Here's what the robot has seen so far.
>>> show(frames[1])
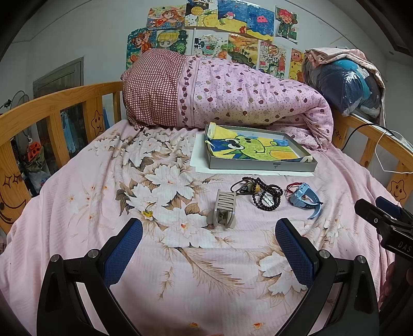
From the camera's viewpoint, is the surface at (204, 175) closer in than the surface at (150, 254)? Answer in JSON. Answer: {"estimate": false}
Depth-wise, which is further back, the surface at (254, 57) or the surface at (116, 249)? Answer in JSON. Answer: {"estimate": "surface at (254, 57)"}
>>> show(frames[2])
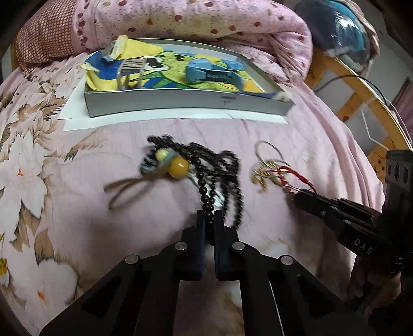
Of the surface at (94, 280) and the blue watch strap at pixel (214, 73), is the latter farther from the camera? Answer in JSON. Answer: {"estimate": true}
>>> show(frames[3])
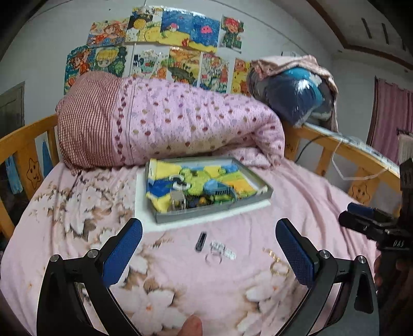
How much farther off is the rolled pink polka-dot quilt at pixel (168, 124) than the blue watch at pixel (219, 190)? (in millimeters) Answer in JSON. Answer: {"estimate_mm": 66}
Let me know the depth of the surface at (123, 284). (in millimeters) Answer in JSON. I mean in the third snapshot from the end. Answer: {"estimate_mm": 145}
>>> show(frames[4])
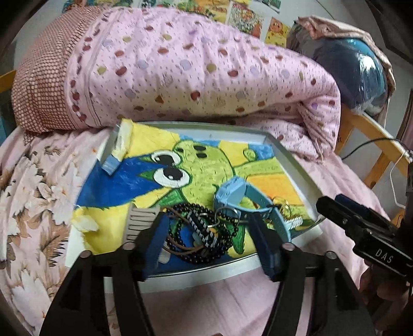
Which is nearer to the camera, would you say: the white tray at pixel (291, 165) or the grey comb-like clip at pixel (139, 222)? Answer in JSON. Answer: {"estimate": "grey comb-like clip"}
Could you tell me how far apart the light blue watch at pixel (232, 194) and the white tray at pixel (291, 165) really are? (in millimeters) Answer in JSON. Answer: {"estimate_mm": 199}
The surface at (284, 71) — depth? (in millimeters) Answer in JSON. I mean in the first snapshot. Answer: {"estimate_mm": 1078}
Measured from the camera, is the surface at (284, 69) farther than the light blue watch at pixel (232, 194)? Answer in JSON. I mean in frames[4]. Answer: {"estimate": true}
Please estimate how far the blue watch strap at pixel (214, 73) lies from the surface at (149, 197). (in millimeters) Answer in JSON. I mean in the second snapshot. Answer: {"estimate_mm": 191}
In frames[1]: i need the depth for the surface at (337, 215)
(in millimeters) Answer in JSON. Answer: {"estimate_mm": 258}
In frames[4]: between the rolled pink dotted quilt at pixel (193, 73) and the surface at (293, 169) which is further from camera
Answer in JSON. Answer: {"estimate": "surface at (293, 169)"}
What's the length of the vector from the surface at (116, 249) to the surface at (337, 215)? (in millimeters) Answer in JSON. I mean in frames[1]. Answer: {"estimate_mm": 393}
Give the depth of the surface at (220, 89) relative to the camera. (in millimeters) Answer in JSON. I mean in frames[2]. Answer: {"estimate_mm": 250}
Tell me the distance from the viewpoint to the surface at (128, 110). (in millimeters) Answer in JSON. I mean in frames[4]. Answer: {"estimate_mm": 250}
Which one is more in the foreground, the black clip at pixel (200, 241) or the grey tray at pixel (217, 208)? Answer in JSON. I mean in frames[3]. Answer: {"estimate": "black clip"}
